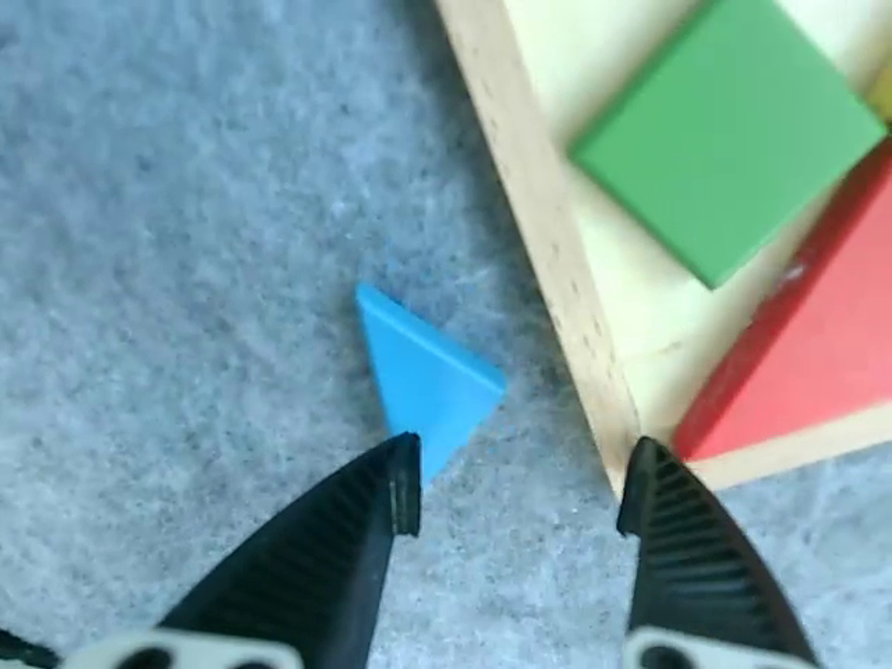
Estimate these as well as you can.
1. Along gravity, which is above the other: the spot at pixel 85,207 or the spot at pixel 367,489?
spot at pixel 367,489
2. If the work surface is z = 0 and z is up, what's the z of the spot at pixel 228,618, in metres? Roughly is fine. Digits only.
0.06
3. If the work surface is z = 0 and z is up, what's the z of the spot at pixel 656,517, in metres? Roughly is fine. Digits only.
0.03
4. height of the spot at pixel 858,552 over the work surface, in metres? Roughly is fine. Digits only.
0.00
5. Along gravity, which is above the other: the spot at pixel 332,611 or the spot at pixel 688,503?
spot at pixel 332,611
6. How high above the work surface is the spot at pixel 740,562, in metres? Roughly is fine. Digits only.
0.04
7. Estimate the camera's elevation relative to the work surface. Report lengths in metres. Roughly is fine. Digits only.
0.11
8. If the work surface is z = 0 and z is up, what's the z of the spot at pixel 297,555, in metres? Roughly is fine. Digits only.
0.04
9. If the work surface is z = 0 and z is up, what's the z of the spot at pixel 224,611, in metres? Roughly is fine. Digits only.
0.06
